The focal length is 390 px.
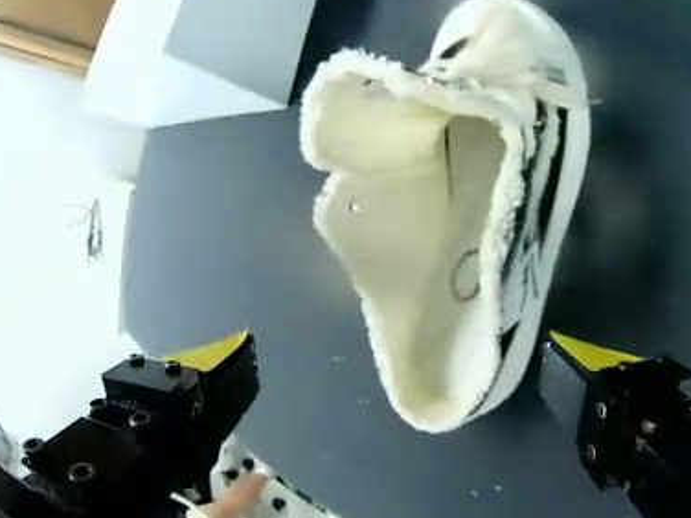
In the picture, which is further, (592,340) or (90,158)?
(90,158)

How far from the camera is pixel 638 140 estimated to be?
0.552 ft

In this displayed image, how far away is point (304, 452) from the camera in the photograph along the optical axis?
330mm

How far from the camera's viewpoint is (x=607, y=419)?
6.5 centimetres

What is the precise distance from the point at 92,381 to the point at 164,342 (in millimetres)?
1268

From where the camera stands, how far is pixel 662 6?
14.5cm

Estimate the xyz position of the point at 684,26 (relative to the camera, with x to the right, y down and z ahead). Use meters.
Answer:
(0.209, -0.139, 0.138)

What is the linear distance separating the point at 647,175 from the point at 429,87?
15.4cm

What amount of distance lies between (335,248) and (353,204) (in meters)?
0.02

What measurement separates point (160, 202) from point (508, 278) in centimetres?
51.6

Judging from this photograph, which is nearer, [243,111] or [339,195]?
[339,195]

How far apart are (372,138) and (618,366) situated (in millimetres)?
136

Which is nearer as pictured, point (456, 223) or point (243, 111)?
point (456, 223)

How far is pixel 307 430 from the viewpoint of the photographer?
32.7 centimetres

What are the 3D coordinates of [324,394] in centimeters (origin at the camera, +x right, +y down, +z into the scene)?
(-2.0, 11.4, 31.4)

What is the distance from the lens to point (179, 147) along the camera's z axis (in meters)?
0.50

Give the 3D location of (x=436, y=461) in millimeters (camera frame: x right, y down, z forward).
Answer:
(59, 148, 247)

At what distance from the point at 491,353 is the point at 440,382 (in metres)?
0.05

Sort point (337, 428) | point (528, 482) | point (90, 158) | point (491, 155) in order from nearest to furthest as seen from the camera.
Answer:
1. point (491, 155)
2. point (528, 482)
3. point (337, 428)
4. point (90, 158)

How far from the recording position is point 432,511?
247mm

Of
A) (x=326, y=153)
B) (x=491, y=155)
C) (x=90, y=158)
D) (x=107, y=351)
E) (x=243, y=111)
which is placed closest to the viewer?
(x=326, y=153)

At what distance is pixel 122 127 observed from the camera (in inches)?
48.68

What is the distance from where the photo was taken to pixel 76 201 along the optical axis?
1182 mm
